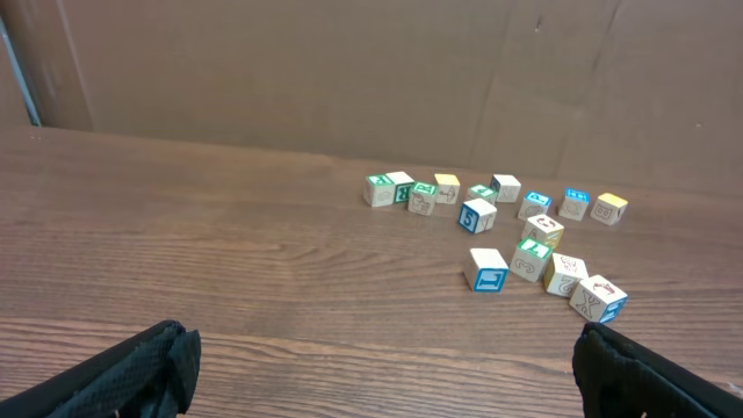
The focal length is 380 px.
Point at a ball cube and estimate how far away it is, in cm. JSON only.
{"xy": [485, 267], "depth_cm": 35.3}
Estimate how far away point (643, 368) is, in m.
0.069
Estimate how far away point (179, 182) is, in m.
0.490
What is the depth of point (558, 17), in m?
0.516
